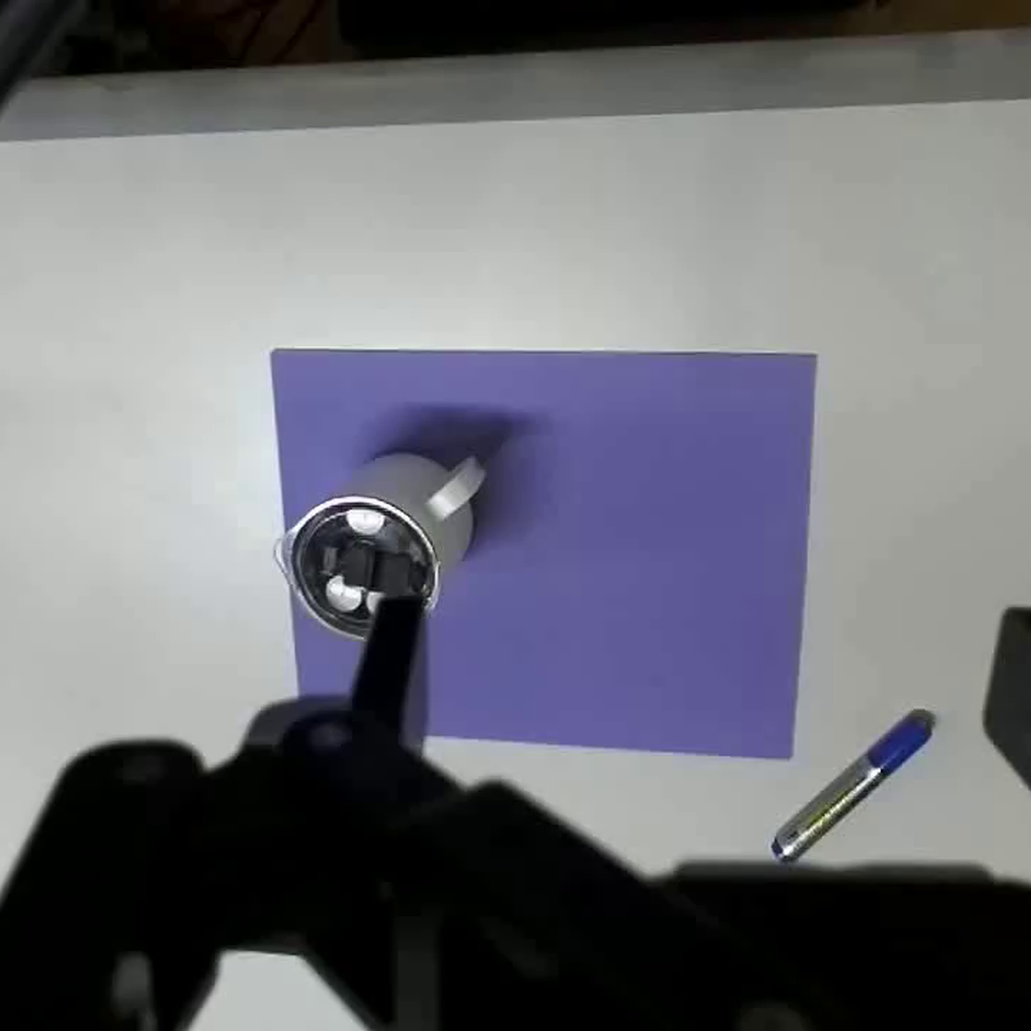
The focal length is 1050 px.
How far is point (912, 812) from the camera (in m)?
0.678
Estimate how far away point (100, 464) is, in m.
0.686
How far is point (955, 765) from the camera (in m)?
0.664
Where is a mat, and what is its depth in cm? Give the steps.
Position in the image: (657, 500)
Endpoints: (535, 741), (543, 351)
Size in the image = sqrt((543 - 535)^2 + (741 - 351)^2) = 390 px
Actual size ≈ 26.0 cm
Distance from the camera = focal length * actual size / size in the image = 1050 * 26.0 / 390 = 70.0 cm
